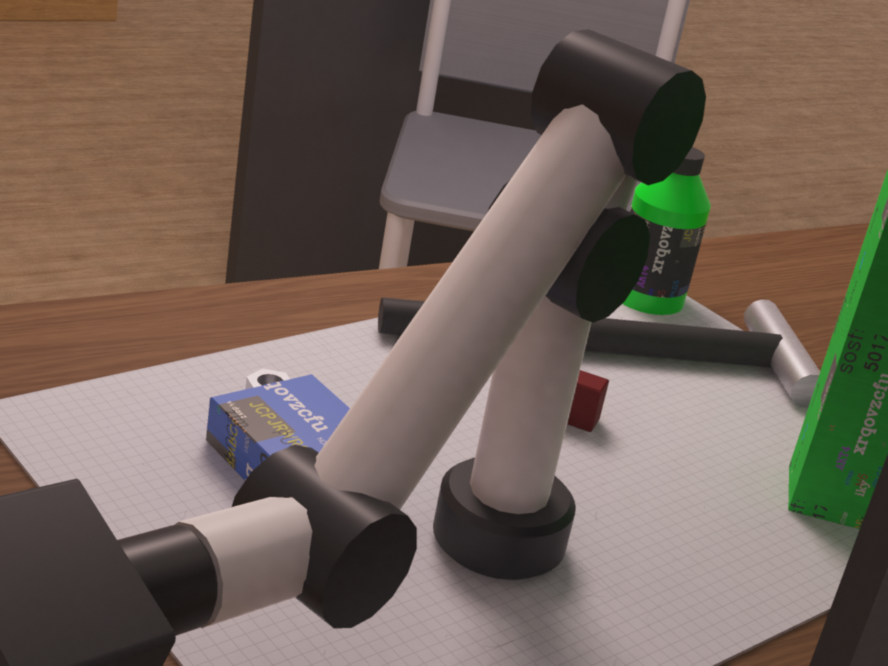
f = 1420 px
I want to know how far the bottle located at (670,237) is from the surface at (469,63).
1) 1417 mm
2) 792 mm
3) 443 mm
1)
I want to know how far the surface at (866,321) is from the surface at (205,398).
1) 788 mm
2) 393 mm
2)
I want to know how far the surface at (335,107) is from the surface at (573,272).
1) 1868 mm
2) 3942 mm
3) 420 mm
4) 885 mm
1)
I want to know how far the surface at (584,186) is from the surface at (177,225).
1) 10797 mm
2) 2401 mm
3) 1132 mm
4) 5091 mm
2)
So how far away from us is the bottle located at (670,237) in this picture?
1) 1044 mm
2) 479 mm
1)
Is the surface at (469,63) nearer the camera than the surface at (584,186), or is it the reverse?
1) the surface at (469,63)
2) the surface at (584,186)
2)
